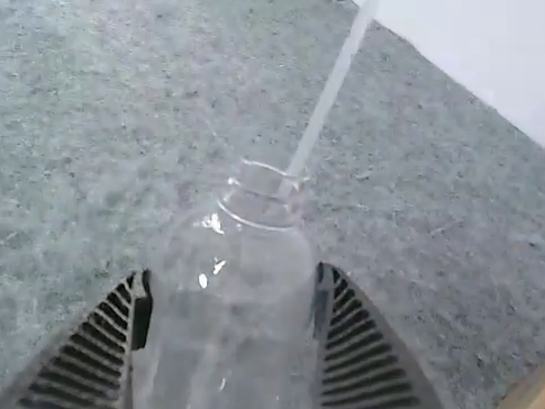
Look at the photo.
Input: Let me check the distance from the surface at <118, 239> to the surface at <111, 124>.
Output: approx. 0.080 m
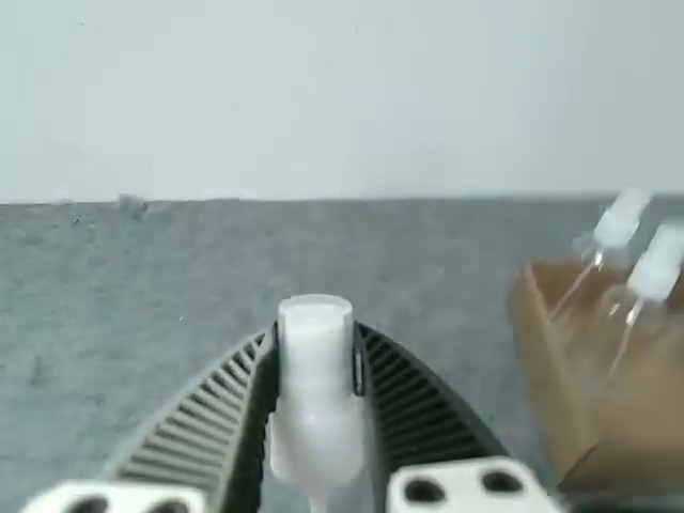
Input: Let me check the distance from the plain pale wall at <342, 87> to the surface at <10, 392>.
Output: approx. 0.345 m
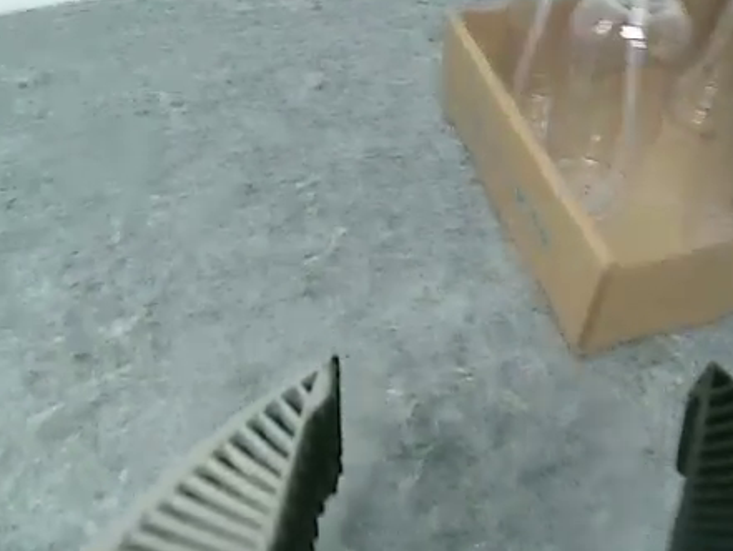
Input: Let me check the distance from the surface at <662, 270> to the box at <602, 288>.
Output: approx. 0.022 m
